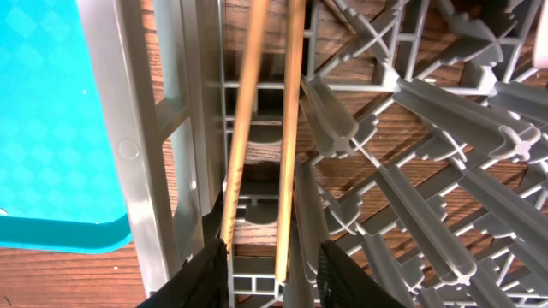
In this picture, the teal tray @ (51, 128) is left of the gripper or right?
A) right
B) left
B
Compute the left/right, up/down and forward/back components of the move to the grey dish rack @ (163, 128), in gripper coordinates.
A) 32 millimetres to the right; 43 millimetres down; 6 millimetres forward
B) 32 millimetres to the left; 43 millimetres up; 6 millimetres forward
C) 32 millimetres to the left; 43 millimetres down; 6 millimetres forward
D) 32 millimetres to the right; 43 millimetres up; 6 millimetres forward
B
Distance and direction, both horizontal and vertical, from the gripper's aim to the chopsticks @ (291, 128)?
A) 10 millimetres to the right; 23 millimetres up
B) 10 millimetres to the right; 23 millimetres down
A
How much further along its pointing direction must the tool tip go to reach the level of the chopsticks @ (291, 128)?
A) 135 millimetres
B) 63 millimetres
B
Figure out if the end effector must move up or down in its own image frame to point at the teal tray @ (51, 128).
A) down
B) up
B
